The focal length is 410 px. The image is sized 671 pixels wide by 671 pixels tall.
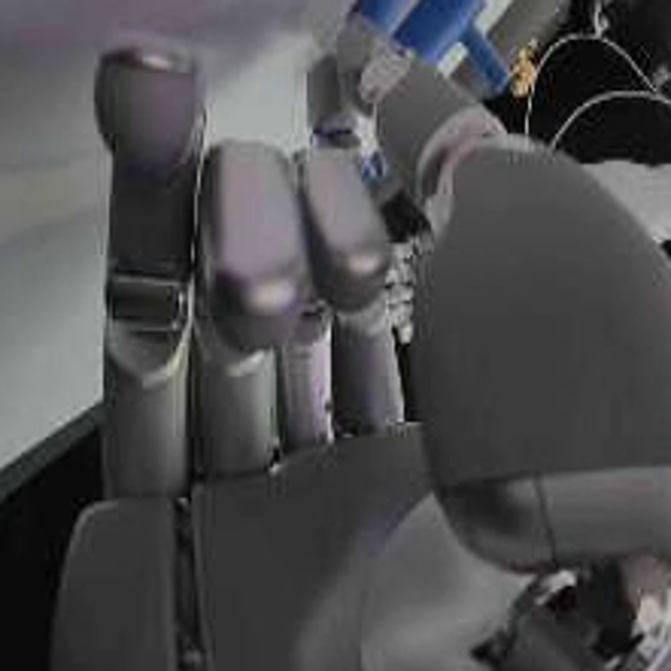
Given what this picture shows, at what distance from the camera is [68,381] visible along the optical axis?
0.725 feet

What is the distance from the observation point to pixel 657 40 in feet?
2.617

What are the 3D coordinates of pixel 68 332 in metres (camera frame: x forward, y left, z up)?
(0.175, 0.126, -0.006)

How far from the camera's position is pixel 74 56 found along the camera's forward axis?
0.069 meters

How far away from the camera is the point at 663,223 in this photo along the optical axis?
0.401 m

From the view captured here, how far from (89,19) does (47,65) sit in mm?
12

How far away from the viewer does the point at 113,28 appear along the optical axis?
2.80 inches

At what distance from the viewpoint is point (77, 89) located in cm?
7.7

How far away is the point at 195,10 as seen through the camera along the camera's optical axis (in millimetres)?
83

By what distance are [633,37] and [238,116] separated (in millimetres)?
1321

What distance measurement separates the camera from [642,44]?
0.842 meters

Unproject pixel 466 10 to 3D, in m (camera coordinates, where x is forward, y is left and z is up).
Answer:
(0.121, -0.046, 0.093)

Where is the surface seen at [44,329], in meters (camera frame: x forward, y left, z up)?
(0.154, 0.124, -0.006)

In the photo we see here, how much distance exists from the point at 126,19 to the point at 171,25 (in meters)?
0.014

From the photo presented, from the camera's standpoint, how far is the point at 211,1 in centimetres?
8.4

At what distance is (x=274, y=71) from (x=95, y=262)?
3.61 inches
